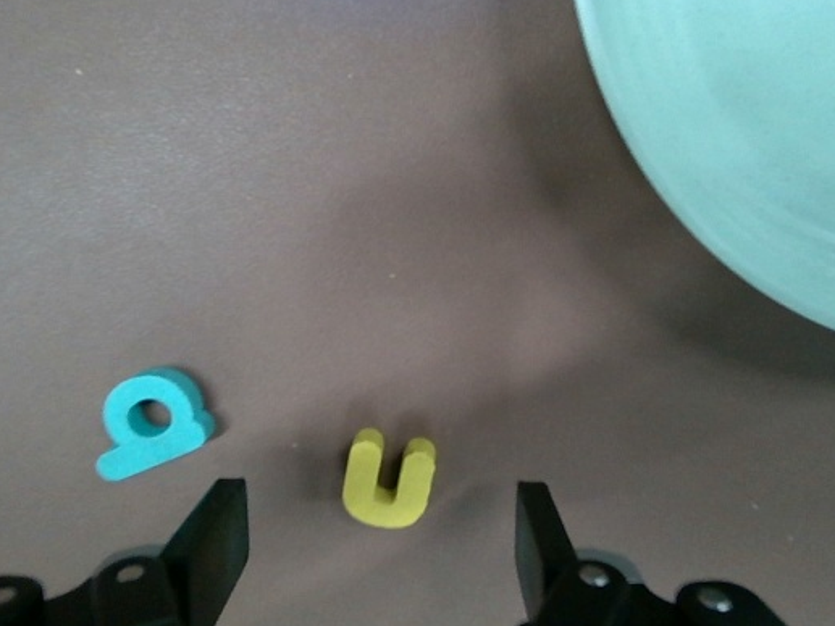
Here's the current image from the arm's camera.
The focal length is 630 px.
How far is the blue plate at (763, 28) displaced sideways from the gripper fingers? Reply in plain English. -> The lateral offset of the blue plate at (763, 28) from the gripper fingertips is 3.5 in to the right.
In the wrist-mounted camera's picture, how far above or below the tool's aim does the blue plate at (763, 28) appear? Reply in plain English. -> From the hand camera's perspective, the blue plate at (763, 28) is offset from the gripper centerline by 4.7 in up.
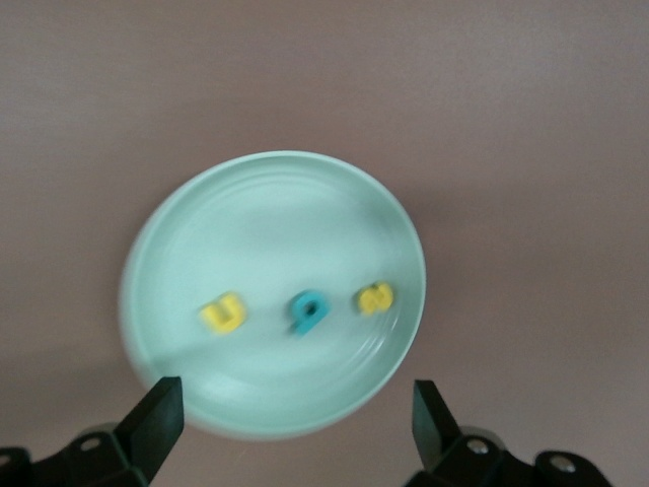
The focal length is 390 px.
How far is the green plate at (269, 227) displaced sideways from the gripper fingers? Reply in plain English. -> The lateral offset of the green plate at (269, 227) from the gripper fingertips is 1.1 in to the left.
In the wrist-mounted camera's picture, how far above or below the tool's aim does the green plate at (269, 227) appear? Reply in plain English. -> From the hand camera's perspective, the green plate at (269, 227) is offset from the gripper centerline by 2.3 in up.
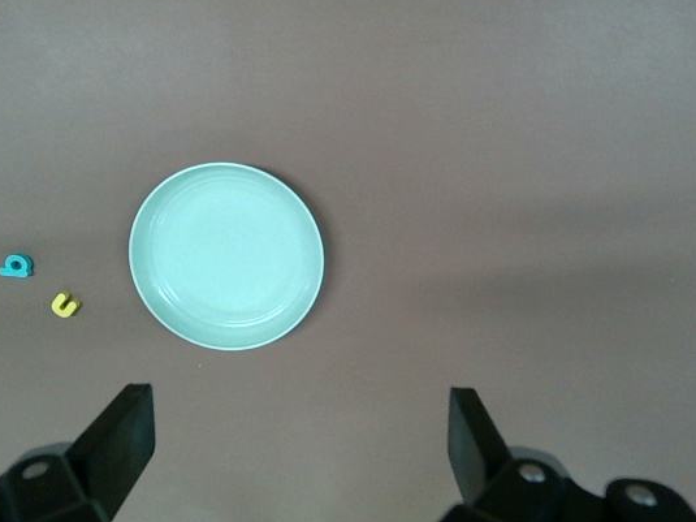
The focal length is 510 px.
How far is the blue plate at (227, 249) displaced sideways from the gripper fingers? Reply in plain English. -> The lateral offset of the blue plate at (227, 249) from the gripper fingertips is 4.1 in to the left.
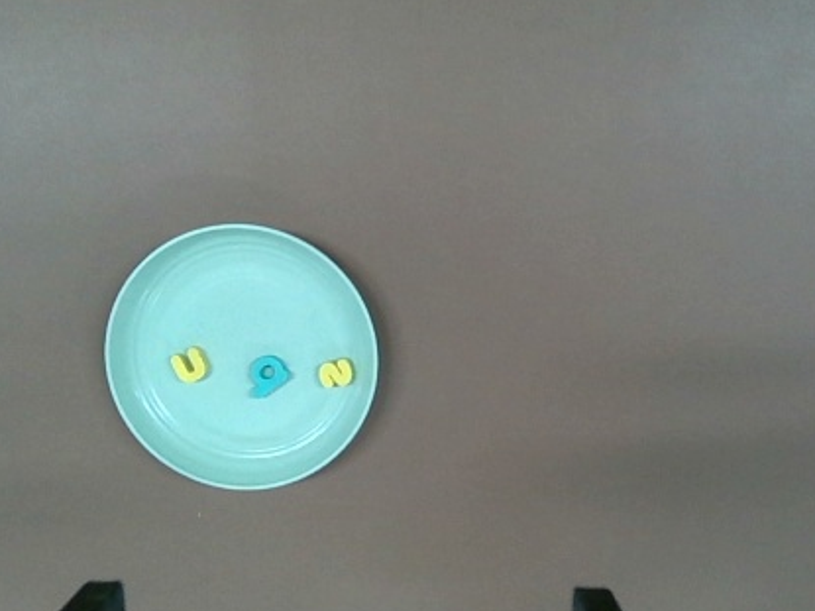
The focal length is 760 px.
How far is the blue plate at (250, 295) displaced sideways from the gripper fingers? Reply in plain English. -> The lateral offset of the blue plate at (250, 295) from the gripper fingertips is 3.9 in to the left.
